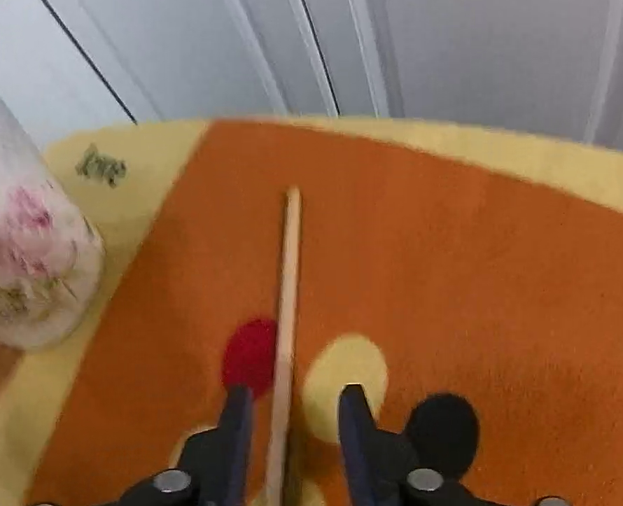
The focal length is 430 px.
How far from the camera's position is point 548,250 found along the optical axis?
0.161m

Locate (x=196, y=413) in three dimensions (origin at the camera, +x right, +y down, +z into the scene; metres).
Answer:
(-0.047, 0.066, 0.164)

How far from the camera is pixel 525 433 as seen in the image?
0.423ft

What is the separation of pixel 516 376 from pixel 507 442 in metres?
0.024

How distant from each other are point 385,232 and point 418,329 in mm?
47

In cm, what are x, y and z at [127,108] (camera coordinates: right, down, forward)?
(-36.9, -30.4, 79.4)

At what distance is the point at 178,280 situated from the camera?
0.663 ft

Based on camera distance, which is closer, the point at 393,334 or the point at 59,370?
the point at 393,334

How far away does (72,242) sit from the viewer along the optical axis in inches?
7.73

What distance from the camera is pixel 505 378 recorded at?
0.141 meters

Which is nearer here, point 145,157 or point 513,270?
point 513,270

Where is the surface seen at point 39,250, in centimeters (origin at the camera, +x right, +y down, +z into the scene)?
(-12.6, -0.3, 17.3)

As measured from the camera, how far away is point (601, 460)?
0.115 meters

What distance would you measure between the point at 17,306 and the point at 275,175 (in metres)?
0.145

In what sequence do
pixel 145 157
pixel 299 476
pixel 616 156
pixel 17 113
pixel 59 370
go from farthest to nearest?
1. pixel 17 113
2. pixel 145 157
3. pixel 59 370
4. pixel 616 156
5. pixel 299 476

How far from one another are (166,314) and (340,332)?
84 mm

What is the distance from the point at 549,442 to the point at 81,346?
21.8 centimetres

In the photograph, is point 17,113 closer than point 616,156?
No

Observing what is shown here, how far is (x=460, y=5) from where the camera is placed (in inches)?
15.26

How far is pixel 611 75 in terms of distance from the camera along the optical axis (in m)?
0.366

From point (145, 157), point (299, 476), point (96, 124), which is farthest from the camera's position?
point (96, 124)

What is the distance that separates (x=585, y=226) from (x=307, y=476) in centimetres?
15.4

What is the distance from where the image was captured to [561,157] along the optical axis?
18.1 centimetres
